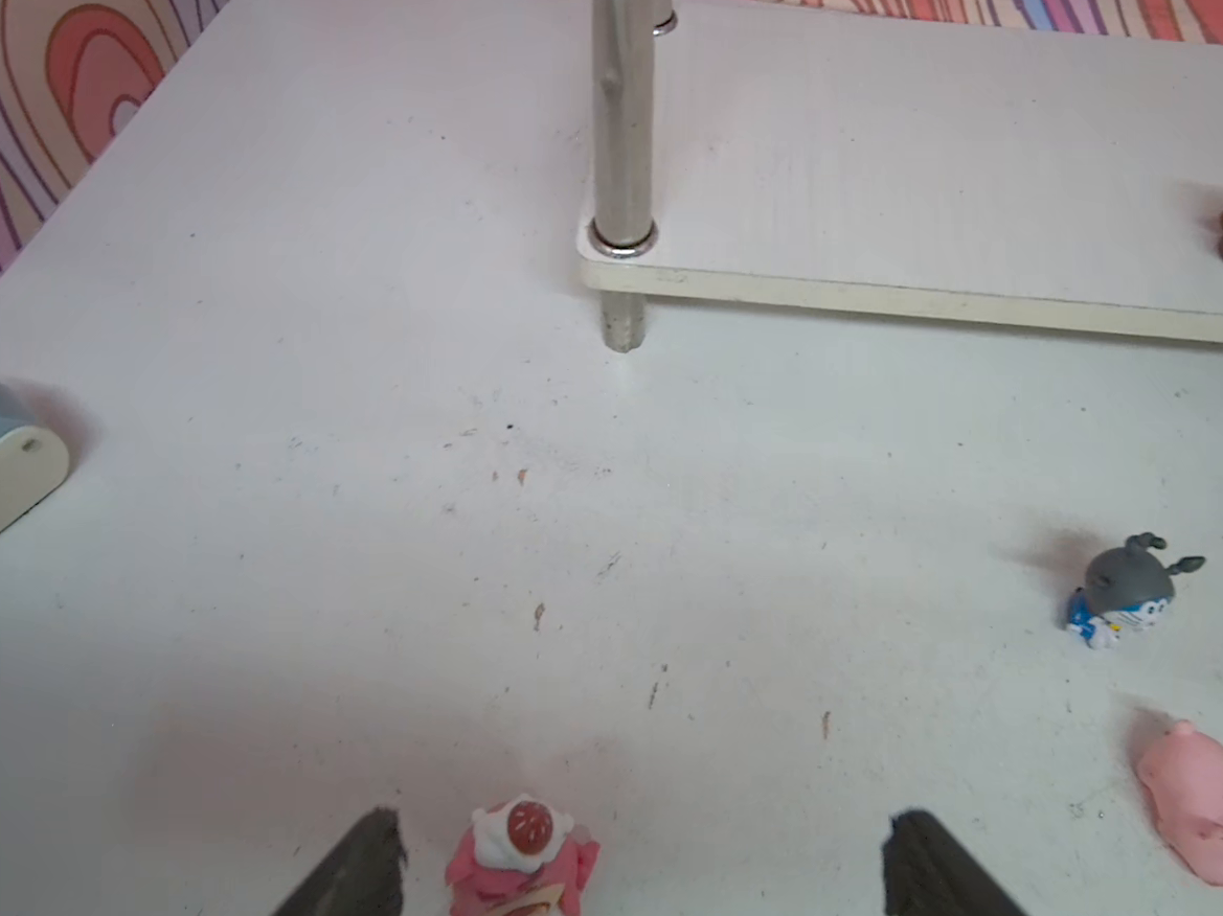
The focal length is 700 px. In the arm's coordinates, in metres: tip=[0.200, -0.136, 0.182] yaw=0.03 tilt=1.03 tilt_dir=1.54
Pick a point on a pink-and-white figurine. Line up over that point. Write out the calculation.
Pink-and-white figurine: at (522, 866)
Where the gripper would land: (598, 898)
Gap right in the picture ~ -0.024 m
Gap up in the picture ~ 0.006 m
Picture right, in the arm's axes = (cos(yaw), sin(yaw)) = (cos(0.03), sin(0.03)) = (1.000, 0.030)
Picture up, in the arm's axes = (-sin(yaw), cos(yaw)) = (-0.030, 1.000)
Move = gap right * picture right + gap up * picture up = -0.024 * (1.000, 0.030) + 0.006 * (-0.030, 1.000) = (-0.024, 0.005) m
Goal = tip + move = (0.200, -0.136) + (-0.024, 0.005) = (0.176, -0.131) m
Distance to move = sqrt((-0.024)**2 + 0.005**2) = 0.025 m
Lined up before the move (within 0.02 m)? 0.025 >= 0.02, so no
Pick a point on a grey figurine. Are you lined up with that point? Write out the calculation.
Grey figurine: at (1122, 600)
Where the gripper would land: (598, 898)
Gap right in the picture ~ 0.196 m
Gap up in the picture ~ 0.089 m
Picture right, in the arm's axes = (cos(yaw), sin(yaw)) = (cos(0.03), sin(0.03)) = (1.000, 0.030)
Picture up, in the arm's axes = (-sin(yaw), cos(yaw)) = (-0.030, 1.000)
Move = gap right * picture right + gap up * picture up = 0.196 * (1.000, 0.030) + 0.089 * (-0.030, 1.000) = (0.193, 0.095) m
Goal = tip + move = (0.200, -0.136) + (0.193, 0.095) = (0.393, -0.041) m
Distance to move = sqrt(0.193**2 + 0.095**2) = 0.215 m
Lined up (within 0.02 m)? 0.215 >= 0.02, so no
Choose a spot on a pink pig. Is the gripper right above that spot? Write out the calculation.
Pink pig: at (1213, 822)
Where the gripper would land: (598, 898)
Gap right in the picture ~ 0.209 m
Gap up in the picture ~ 0.019 m
Picture right, in the arm's axes = (cos(yaw), sin(yaw)) = (cos(0.03), sin(0.03)) = (1.000, 0.030)
Picture up, in the arm's axes = (-sin(yaw), cos(yaw)) = (-0.030, 1.000)
Move = gap right * picture right + gap up * picture up = 0.209 * (1.000, 0.030) + 0.019 * (-0.030, 1.000) = (0.208, 0.025) m
Goal = tip + move = (0.200, -0.136) + (0.208, 0.025) = (0.408, -0.111) m
Distance to move = sqrt(0.208**2 + 0.025**2) = 0.209 m
Lined up (within 0.02 m)? 0.209 >= 0.02, so no
